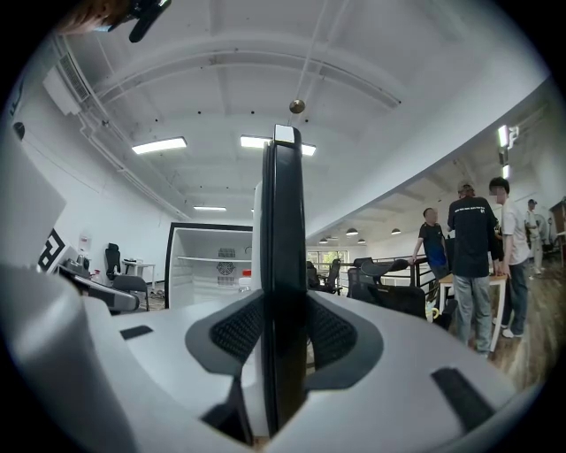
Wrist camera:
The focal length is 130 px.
For this photo, is the fridge door at [284, 221] or the surface at [207, 150] closer to the camera? fridge door at [284, 221]
Depth estimate for the surface at [382, 193], please. Report lengths in meters. 2.07
How far is the fridge door at [284, 221] to the surface at [309, 103] (meters)? 2.87
Checking: how far is the surface at [381, 176] from my camera right now (meters)? 2.05
